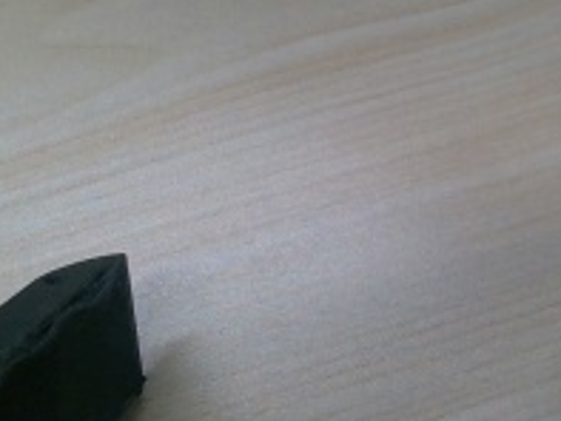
What depth would a depth sensor at the camera report for the spot at pixel column 368, row 419? -> approx. 94 mm
depth of the spot at pixel column 118, row 135 -> approx. 128 mm
Determine the distance from the spot at pixel column 348, row 376 to the spot at pixel column 118, row 135. -> approx. 67 mm
